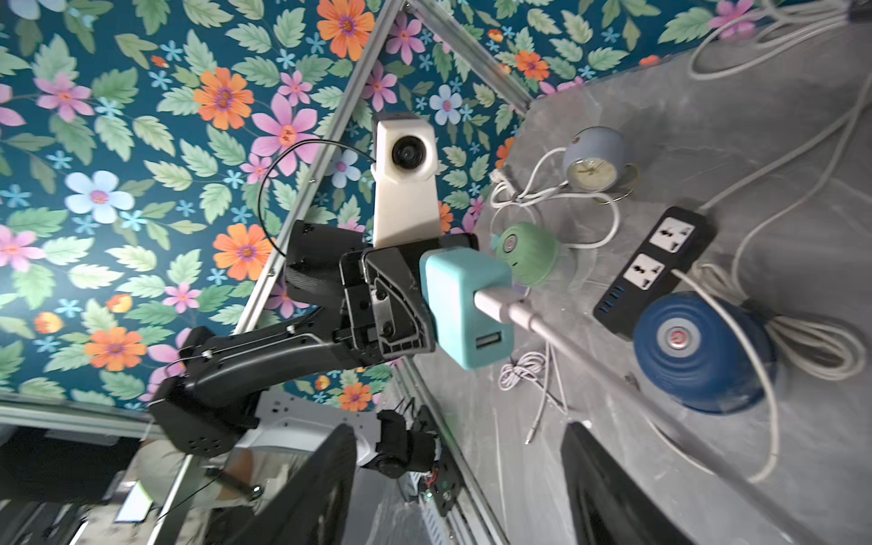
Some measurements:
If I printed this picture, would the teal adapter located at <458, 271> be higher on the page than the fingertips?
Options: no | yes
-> yes
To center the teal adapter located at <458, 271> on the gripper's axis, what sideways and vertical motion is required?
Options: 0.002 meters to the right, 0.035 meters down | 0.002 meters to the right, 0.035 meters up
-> 0.002 meters to the right, 0.035 meters up
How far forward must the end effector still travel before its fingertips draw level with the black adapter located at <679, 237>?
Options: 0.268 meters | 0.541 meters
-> 0.268 meters
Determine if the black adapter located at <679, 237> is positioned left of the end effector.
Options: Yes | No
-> No
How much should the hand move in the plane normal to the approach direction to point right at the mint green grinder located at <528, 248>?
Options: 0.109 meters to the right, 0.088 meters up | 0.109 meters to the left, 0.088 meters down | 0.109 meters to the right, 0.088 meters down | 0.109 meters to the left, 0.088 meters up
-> 0.109 meters to the right, 0.088 meters down
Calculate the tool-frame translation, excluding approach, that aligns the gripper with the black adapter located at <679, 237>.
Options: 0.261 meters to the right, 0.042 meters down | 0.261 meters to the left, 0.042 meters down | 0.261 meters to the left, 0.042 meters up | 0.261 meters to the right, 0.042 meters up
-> 0.261 meters to the right, 0.042 meters down
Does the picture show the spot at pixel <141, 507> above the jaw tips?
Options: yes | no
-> no
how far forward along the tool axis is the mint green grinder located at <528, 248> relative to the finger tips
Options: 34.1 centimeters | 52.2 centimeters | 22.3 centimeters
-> 34.1 centimeters
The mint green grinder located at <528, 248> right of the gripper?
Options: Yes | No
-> Yes
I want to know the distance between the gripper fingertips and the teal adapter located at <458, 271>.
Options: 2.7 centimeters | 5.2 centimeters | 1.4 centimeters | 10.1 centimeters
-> 5.2 centimeters
